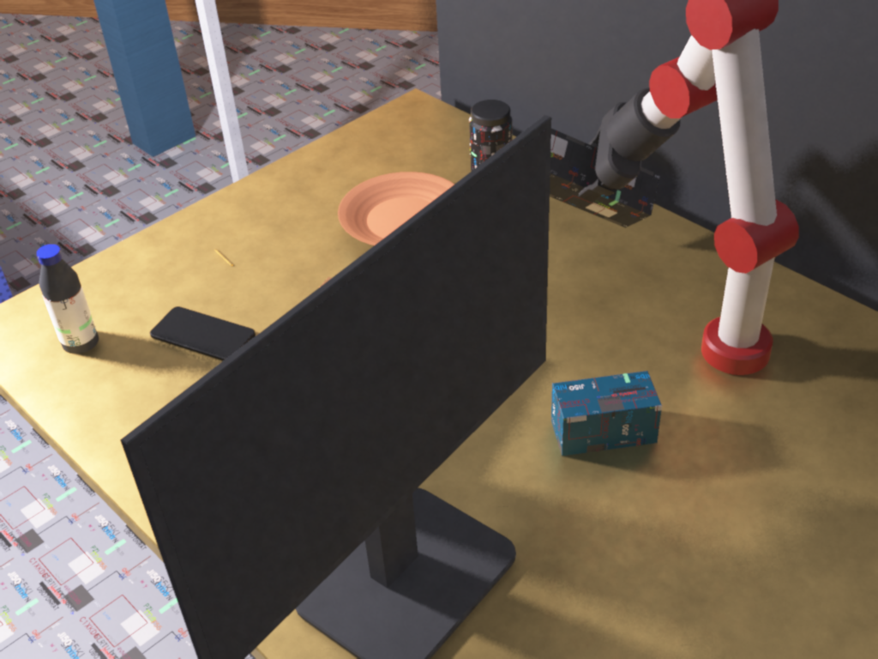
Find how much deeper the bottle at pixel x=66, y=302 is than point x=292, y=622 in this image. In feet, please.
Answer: It's 0.9 ft farther away.
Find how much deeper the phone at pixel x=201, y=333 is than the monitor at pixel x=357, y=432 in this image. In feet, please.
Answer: It's 1.8 ft farther away.
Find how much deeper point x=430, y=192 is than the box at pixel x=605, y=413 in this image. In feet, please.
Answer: It's 1.5 ft farther away.
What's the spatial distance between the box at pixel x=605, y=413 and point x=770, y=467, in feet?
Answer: Close to 0.7 ft.
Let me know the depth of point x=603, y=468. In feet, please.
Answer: Approximately 4.4 ft.
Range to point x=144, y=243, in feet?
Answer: I'd say 5.7 ft.
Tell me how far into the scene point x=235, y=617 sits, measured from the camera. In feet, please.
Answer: It's roughly 3.2 ft from the lens.
